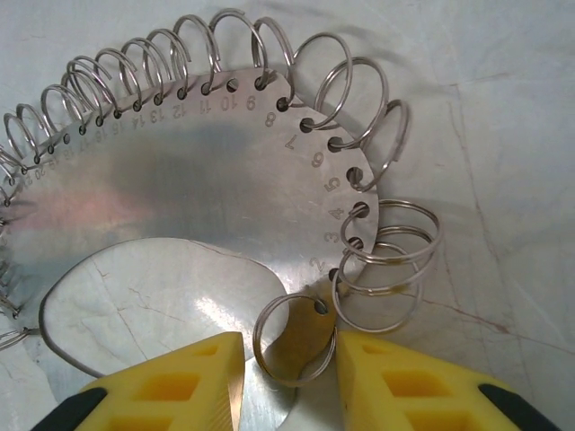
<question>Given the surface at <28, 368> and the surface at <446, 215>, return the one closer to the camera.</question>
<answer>The surface at <446, 215>.</answer>
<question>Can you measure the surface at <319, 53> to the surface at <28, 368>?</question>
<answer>0.172 meters.</answer>
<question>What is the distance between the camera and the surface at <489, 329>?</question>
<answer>0.081 meters.</answer>
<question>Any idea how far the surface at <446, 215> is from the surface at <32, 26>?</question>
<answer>0.182 meters.</answer>
